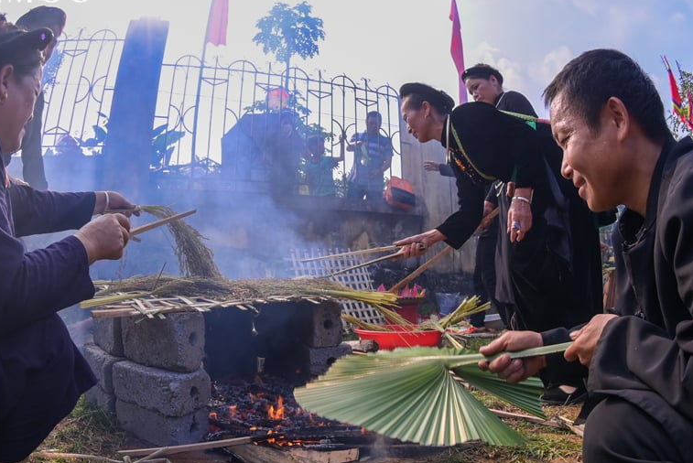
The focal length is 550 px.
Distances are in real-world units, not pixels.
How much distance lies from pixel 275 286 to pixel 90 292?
2.15 meters

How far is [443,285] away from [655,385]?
9.53 metres

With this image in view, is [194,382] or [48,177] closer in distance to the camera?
[194,382]

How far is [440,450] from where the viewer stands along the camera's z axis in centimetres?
314

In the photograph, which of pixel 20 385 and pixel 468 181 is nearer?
pixel 20 385

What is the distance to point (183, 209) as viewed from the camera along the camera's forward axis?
27.7 ft

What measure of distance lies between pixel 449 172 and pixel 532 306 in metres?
5.98

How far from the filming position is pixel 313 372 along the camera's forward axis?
4.08 metres

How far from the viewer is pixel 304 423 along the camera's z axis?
3.57 meters

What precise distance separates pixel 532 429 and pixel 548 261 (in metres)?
1.08

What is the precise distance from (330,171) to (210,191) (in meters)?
2.37

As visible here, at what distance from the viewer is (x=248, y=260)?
897 cm

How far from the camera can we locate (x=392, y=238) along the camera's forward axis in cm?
1049

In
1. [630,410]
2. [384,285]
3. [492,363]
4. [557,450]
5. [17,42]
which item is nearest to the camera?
[630,410]

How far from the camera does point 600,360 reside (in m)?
1.51

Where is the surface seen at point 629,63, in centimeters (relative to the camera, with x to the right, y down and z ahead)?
(84, -50, 168)

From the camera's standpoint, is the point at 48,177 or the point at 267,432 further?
the point at 48,177

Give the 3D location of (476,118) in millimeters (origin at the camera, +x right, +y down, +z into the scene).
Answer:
(857, -742, 3694)

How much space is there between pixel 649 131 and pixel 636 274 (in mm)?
419

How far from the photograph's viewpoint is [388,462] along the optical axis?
2.93 metres

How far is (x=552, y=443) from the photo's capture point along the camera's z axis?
3.18 meters

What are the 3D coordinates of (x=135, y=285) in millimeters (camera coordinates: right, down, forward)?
(-1526, 390, 3953)

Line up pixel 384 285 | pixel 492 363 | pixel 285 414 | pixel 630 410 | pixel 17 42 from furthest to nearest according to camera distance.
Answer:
pixel 384 285 > pixel 285 414 > pixel 17 42 > pixel 492 363 > pixel 630 410
